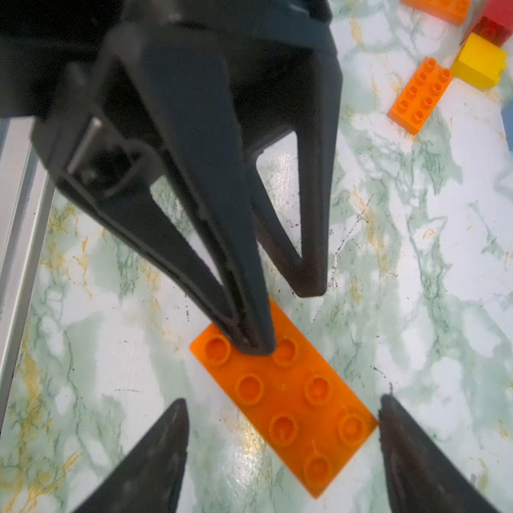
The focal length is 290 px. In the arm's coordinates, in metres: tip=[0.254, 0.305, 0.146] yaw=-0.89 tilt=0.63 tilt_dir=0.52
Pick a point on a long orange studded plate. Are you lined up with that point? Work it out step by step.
Long orange studded plate: pixel (316, 390)
Where the gripper would land if lowered vertically: (291, 416)
Offset right in the picture ≈ 0.008 m
Offset up in the picture ≈ 0.008 m
Picture right, in the arm's axes = (cos(yaw), sin(yaw)) = (cos(-0.89), sin(-0.89)) = (0.629, -0.777)
Picture up, in the arm's axes = (-sin(yaw), cos(yaw)) = (0.777, 0.629)
Move = offset right × picture right + offset up × picture up = 0.008 × (0.629, -0.777) + 0.008 × (0.777, 0.629) = (0.011, -0.001) m
New position = tip + move = (0.254, 0.305) + (0.011, -0.001) = (0.265, 0.304) m
Distance to move = √(0.011² + (-0.001)²) = 0.011 m
Lined up (within 0.02 m)? 0.011 < 0.02, so yes
